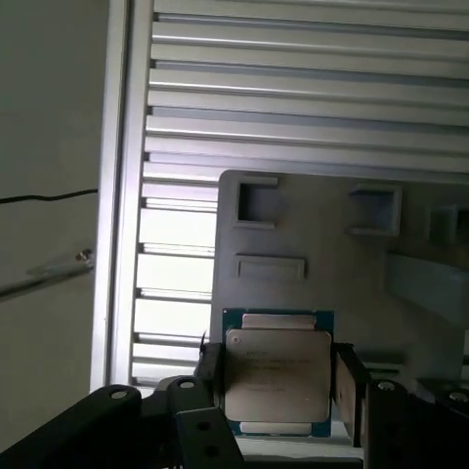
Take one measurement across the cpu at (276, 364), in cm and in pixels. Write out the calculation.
Actual size: about 5.0 cm
Edges: (275, 435), (278, 311)
Size in pixels = sqrt((278 - 275)^2 + (435 - 311)^2) = 124 px
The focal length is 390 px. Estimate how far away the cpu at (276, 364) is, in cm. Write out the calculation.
Distance from the camera = focal length * actual size / size in pixels = 390 * 5.0 / 124 = 15.7 cm
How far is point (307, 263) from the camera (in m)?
0.33
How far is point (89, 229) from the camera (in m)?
1.17
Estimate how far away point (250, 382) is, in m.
0.16
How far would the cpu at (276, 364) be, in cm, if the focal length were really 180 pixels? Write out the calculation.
Distance from the camera = focal length * actual size / size in pixels = 180 * 5.0 / 124 = 7.3 cm
